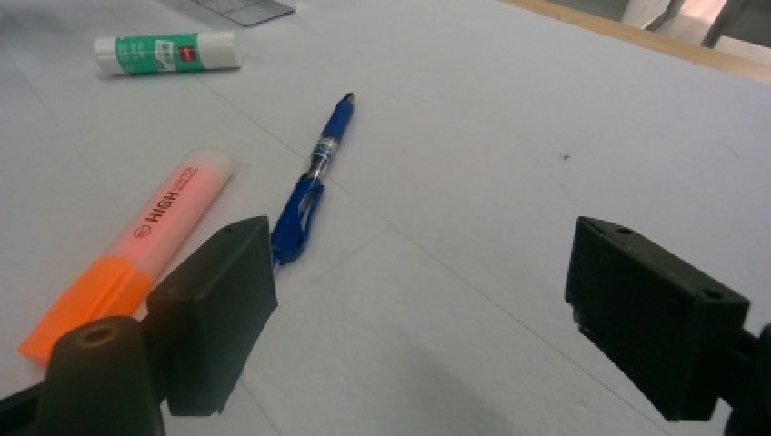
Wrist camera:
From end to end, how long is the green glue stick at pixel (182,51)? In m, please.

0.096 meters

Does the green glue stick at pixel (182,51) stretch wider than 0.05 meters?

No

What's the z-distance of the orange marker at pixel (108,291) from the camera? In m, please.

0.148 meters

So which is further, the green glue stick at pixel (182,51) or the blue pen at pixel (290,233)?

The green glue stick

